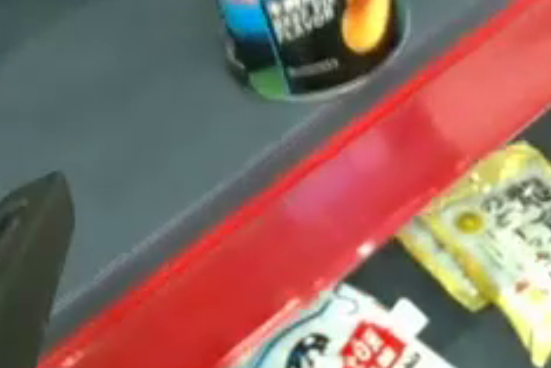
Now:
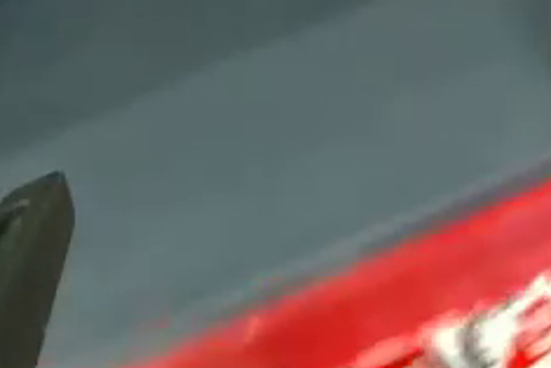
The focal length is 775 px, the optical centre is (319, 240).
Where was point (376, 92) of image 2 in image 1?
[23, 151]
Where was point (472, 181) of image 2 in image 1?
[137, 234]
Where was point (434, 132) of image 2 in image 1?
[92, 183]
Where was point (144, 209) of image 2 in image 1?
out of view
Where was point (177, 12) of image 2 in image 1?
out of view
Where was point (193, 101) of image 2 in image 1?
out of view
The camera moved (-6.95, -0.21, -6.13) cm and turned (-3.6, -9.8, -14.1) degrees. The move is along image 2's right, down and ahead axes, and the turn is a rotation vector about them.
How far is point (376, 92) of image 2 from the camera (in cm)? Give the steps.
Same point in image 1: (23, 151)
Lens distortion: small
Without the rotation = (23, 151) rotated by (3.6, 9.8, 14.1) degrees = (198, 55)
Shift in x = 198 - 376 = -178 px
Pixels from centre = 198 - 319 = -121 px
Depth = (focal length * move right - pixels from centre * move ahead) / shift = (775 * (-6.95) - (-121) * (-6.13)) / (-178) = (-5386.25 - 741.73) / (-178) = -6127.98 / (-178) = 34.4 cm
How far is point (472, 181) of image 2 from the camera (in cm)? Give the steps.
Same point in image 1: (137, 234)
Lens distortion: small
Without the rotation = (137, 234) rotated by (3.6, 9.8, 14.1) degrees = (284, 159)
Shift in x = 284 - 472 = -188 px
Pixels from centre = 284 - 319 = -35 px
Depth = (focal length * move right - pixels from centre * move ahead) / shift = (775 * (-6.95) - (-35) * (-6.13)) / (-188) = (-5386.25 - 214.55) / (-188) = -5600.8 / (-188) = 29.8 cm
